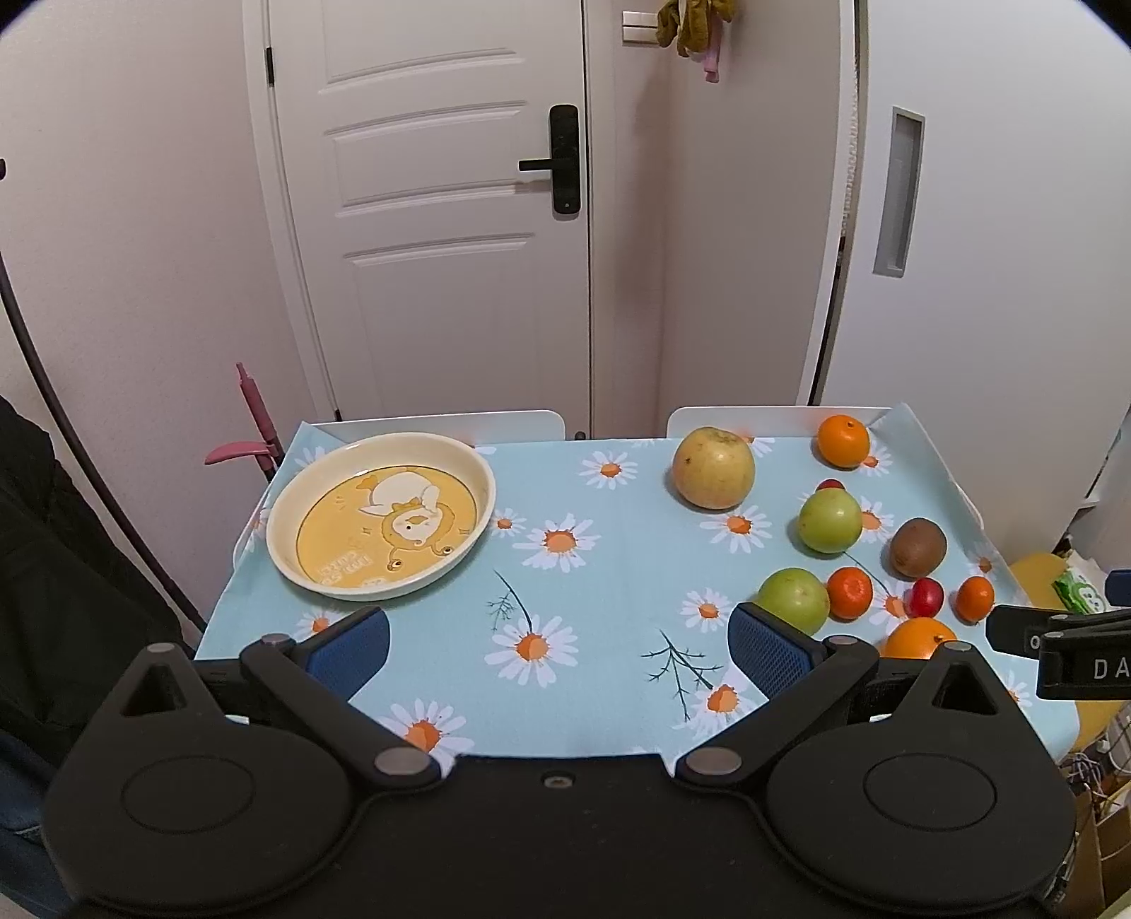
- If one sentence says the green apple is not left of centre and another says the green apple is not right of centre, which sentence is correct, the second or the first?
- The first
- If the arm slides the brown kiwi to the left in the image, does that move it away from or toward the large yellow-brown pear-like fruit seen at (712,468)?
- Toward
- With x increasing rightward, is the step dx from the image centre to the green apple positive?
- Yes
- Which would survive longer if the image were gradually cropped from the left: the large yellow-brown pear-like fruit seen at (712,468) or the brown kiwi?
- The brown kiwi
